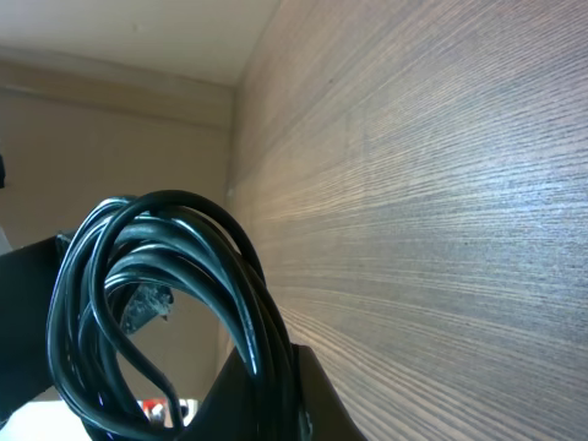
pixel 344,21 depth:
43.4 cm
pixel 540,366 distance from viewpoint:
19.9 cm
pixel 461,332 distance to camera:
24.9 cm
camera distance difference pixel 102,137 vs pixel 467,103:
64.0 cm
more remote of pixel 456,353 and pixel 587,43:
Pixel 456,353
